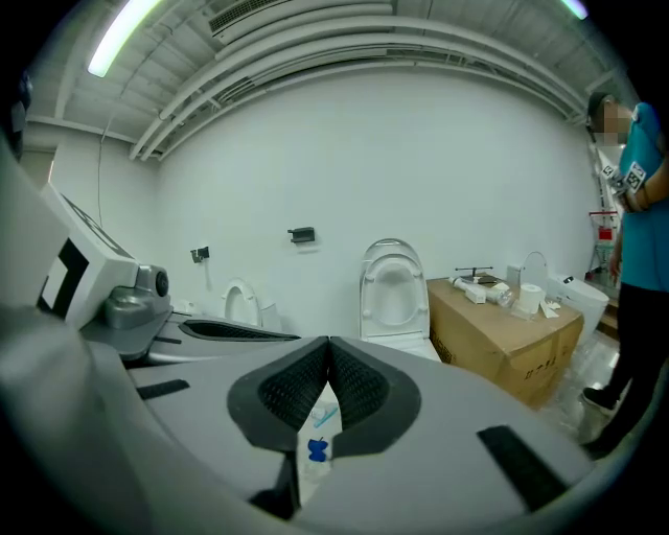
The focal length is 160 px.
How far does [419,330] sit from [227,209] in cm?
176.7

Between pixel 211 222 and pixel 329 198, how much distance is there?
120.8 centimetres

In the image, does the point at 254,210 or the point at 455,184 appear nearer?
the point at 455,184

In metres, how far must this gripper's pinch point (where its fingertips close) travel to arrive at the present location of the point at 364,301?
0.731

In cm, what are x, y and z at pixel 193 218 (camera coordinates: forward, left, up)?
(138.7, 151.2, 47.6)

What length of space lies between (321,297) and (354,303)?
0.261 m

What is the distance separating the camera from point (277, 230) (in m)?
1.212

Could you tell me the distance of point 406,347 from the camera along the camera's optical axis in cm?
71.4

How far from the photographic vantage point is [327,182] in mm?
1091

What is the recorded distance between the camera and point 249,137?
115.1cm

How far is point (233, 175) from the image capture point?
1.228 metres

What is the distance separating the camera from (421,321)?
749mm

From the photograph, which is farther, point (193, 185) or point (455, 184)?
point (193, 185)

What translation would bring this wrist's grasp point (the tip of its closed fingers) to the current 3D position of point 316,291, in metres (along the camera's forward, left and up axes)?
(1.103, 0.111, -0.171)

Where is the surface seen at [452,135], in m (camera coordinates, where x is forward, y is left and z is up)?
(0.852, -0.942, 0.991)

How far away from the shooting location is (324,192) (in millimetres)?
1105

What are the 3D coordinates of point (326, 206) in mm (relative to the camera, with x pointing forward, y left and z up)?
(1116, 34, 407)

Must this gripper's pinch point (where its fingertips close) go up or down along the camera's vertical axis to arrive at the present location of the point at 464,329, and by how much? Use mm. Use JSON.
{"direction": "down", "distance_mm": 215}

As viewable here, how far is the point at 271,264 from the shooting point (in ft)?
4.135

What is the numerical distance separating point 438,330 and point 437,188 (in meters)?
0.939

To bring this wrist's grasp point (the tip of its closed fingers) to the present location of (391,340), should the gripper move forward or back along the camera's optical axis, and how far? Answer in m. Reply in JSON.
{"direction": "forward", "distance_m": 0.652}

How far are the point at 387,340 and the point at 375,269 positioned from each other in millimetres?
386

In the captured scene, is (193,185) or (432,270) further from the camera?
(193,185)

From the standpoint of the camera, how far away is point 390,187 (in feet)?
3.324

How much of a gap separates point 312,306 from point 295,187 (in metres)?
0.947
